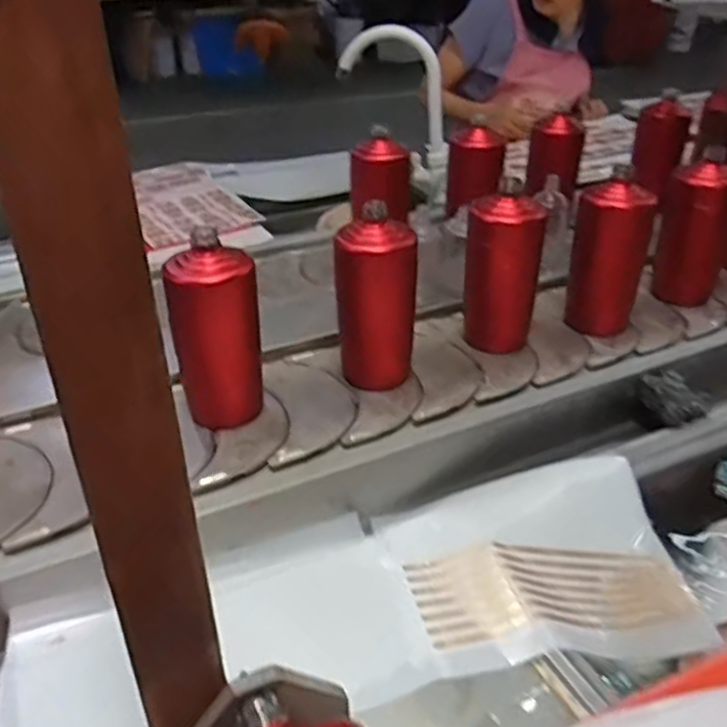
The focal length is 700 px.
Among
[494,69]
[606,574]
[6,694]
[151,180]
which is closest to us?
[6,694]

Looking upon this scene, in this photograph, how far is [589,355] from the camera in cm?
79.9

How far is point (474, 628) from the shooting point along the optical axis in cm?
51.5

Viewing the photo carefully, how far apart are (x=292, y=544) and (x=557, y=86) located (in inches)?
58.28

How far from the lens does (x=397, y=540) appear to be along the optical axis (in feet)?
2.00

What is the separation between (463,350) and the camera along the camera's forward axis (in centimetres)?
81.8

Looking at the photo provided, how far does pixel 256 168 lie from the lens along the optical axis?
151.8 centimetres

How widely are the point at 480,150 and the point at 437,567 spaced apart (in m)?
0.62

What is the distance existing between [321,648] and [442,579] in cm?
11.1

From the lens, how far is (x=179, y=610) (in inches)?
12.33

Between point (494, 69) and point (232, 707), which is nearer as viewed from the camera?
point (232, 707)

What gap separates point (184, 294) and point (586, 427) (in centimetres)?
44.1

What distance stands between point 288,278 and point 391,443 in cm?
37.9

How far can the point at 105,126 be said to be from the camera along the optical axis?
214 mm

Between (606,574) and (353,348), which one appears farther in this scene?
(353,348)

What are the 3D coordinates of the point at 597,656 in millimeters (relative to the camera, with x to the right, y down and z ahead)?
(175, 219, 526)

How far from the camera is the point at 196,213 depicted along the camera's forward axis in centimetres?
121.6

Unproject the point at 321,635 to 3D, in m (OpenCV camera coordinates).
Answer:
(-0.032, 0.201, 0.519)

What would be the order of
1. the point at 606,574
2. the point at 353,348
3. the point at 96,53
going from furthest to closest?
the point at 353,348 → the point at 606,574 → the point at 96,53

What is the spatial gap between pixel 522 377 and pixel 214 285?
34.3cm

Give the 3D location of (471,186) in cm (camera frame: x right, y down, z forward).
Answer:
(15.7, -25.7, 101.4)

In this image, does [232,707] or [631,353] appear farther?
[631,353]

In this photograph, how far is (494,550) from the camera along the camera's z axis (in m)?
0.58
